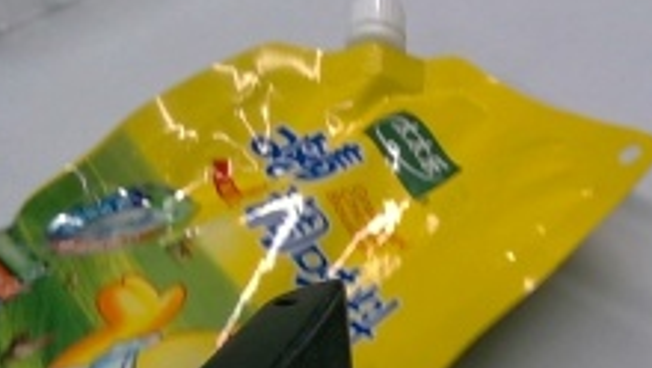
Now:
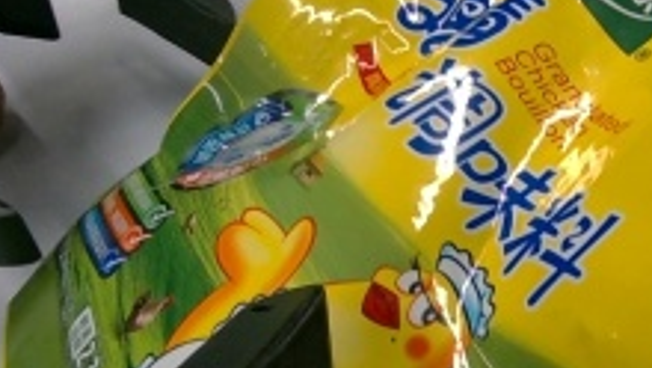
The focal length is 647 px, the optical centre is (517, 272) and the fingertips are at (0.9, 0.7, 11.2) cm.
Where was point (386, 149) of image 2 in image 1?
[244, 244]
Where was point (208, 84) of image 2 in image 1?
[77, 170]
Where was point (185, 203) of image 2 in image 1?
[65, 264]
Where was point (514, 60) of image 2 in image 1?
[338, 194]
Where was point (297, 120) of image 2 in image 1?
[157, 209]
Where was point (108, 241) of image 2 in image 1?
out of view
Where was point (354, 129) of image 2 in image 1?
[219, 226]
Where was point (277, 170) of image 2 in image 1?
[152, 248]
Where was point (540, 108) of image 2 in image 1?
[354, 227]
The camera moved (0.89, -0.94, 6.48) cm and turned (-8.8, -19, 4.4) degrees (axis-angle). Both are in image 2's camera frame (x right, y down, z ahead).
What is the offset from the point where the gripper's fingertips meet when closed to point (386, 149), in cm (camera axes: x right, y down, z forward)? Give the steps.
In image 1: (244, 244)
Lens distortion: small
With the camera's turn undone = (244, 244) rotated by (8.8, 19, -4.4) degrees = (466, 160)
Shift in x = 466 - 386 = 80 px
Pixels from centre = 466 - 517 = -51 px
Depth = (focal length · move right - pixels from centre · move ahead) / shift = (647 · 0.89 - (-51) · 6.48) / 80 = (575.83 - (-330.48)) / 80 = 906.31 / 80 = 11.3 cm
Right of the camera = (x - centre x) · depth / focal length = (386 - 517) · 11.3 / 647 = -2.3 cm
Down from the camera = (y - centre y) · depth / focal length = (149 - 272) · 11.3 / 647 = -2.1 cm
Offset = (right, down, depth) - fingertips = (-2.3, -2.1, 11.3) - (0.9, 0.7, 11.2) = (-3.2, -2.8, 0.1) cm
Between the fingers? no
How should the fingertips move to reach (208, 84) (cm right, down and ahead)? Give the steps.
In image 1: (77, 170)
Lens distortion: small
With the camera's turn undone = (77, 170) rotated by (8.8, 19, -4.4) degrees = (324, 110)
Shift in x = 324 - 208 = 116 px
Pixels from centre = 324 - 517 = -193 px
Depth = (focal length · move right - pixels from centre · move ahead) / shift = (647 · 0.89 - (-193) · 6.48) / 116 = (575.83 - (-1250.64)) / 116 = 1826.47 / 116 = 15.7 cm
Right of the camera = (x - centre x) · depth / focal length = (208 - 517) · 15.7 / 647 = -7.5 cm
Down from the camera = (y - centre y) · depth / focal length = (84 - 272) · 15.7 / 647 = -4.6 cm
Offset = (right, down, depth) - fingertips = (-7.5, -4.6, 15.7) - (0.9, 0.7, 11.2) = (-8.4, -5.3, 4.5) cm
Between the fingers? no
